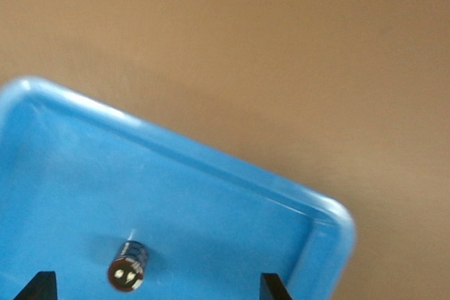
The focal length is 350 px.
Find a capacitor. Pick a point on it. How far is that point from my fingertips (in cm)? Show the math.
Where the fingertips would meet: pixel (158, 291), depth ≈ 16.4 cm
Capacitor: pixel (126, 271), depth ≈ 27.9 cm
Forward = object depth - fingertip depth = 27.9 - 16.4 = 11.5 cm
Right of the fingertips ≈ -3.3 cm
Down from the fingertips ≈ 2.6 cm
Total distance = √(forward² + right² + down²) = √(11.5² + (-3.3)² + 2.6²) = 12.2 cm
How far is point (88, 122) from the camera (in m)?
0.31
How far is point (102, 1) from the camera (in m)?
0.30
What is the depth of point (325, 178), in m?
0.32
